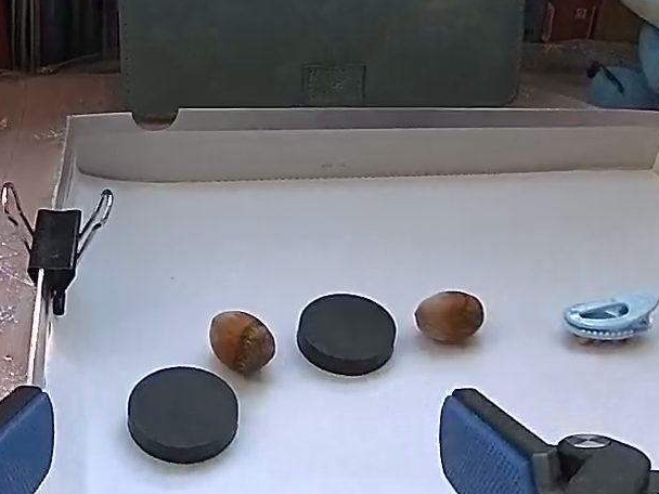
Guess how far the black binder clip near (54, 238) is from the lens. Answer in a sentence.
The depth at the black binder clip near (54, 238) is 26.3cm.
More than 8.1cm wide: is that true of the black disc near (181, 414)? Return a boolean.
false
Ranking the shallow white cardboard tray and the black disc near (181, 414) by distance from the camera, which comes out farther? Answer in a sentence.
Given the shallow white cardboard tray and the black disc near (181, 414), the farther one from the lens is the shallow white cardboard tray.
